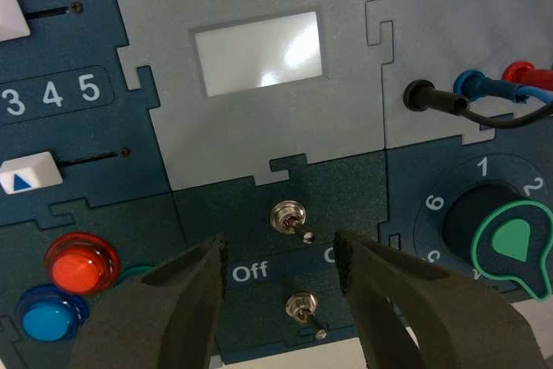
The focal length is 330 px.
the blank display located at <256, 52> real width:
26 millimeters
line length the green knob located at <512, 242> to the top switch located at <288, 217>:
106 millimeters
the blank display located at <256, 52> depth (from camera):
135 millimeters
